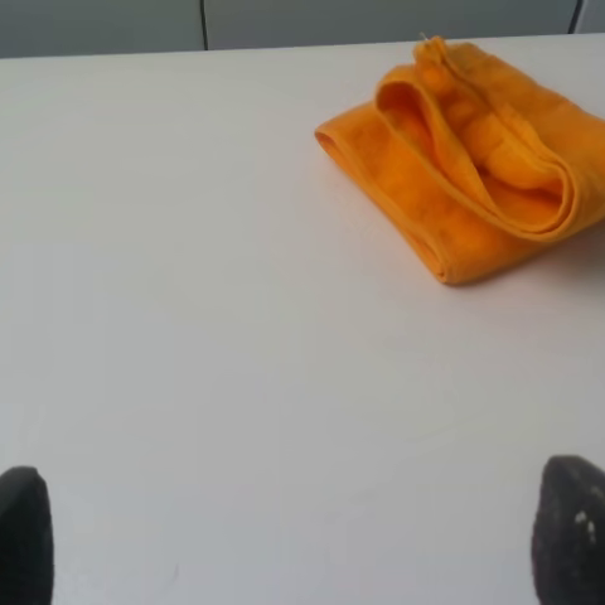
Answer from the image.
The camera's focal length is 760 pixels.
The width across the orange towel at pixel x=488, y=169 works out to 15 cm.
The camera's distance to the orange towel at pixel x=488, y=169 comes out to 50 cm.
